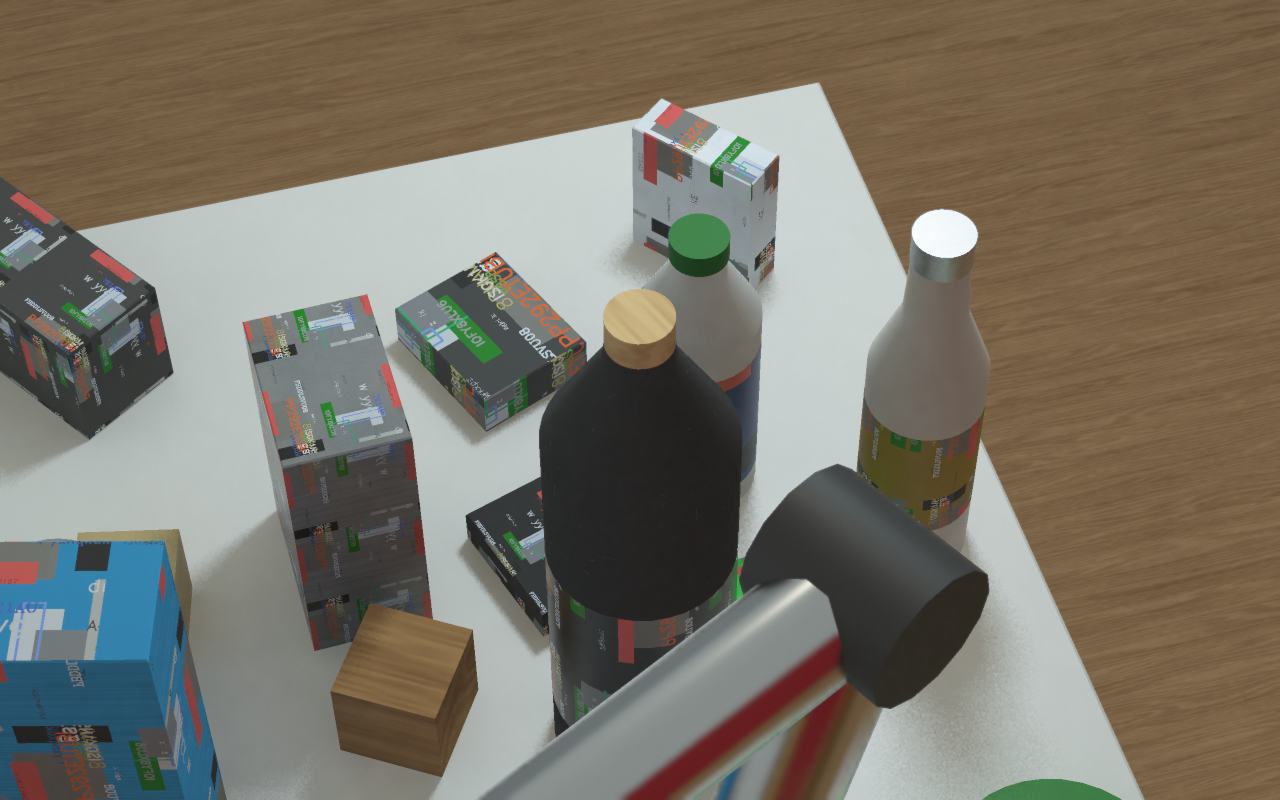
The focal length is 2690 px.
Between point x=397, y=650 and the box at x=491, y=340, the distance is 0.7 ft.
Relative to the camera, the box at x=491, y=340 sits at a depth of 4.8 ft.
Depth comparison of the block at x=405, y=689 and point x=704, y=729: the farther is the block at x=405, y=689.
